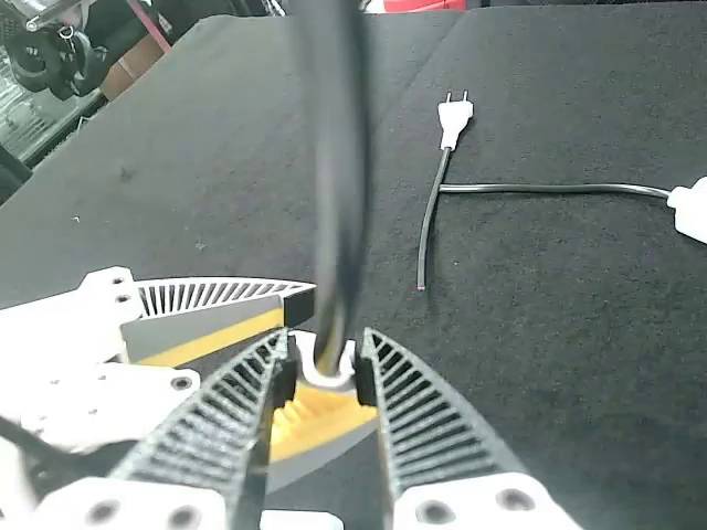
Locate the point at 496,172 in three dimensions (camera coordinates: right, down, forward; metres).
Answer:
(0.080, -0.056, 0.304)

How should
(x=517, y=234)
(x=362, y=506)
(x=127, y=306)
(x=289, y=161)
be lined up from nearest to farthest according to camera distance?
(x=127, y=306)
(x=362, y=506)
(x=517, y=234)
(x=289, y=161)

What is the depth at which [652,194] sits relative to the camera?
0.846ft

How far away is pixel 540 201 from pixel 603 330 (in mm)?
83

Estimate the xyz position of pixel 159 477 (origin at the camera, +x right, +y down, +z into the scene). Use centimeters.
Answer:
(-3.2, 3.4, 7.9)

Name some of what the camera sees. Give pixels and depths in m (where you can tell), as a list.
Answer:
- white two-prong plug (455,119): 0.338 m
- thick black cable (334,188)

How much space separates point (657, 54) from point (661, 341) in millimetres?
195

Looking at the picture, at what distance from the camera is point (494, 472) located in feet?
0.269

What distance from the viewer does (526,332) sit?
0.241 meters

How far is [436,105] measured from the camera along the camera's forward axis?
14.05 inches

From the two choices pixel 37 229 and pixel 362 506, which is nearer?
pixel 362 506

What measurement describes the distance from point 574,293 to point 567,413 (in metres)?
0.059

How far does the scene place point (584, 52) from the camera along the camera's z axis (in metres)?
0.331

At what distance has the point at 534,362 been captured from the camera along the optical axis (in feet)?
0.763

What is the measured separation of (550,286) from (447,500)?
19.4cm

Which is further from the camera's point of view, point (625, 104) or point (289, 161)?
point (289, 161)

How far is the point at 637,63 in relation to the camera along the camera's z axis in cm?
31.1

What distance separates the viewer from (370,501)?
226 millimetres
